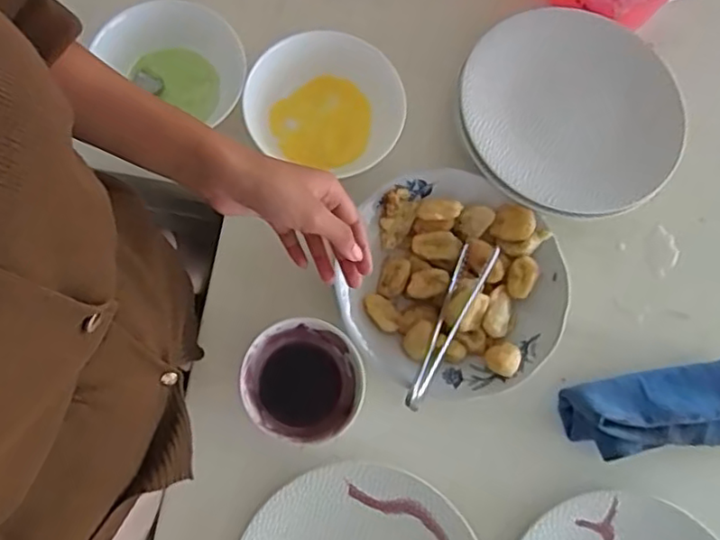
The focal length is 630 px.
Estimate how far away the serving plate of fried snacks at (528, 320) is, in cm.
55.5
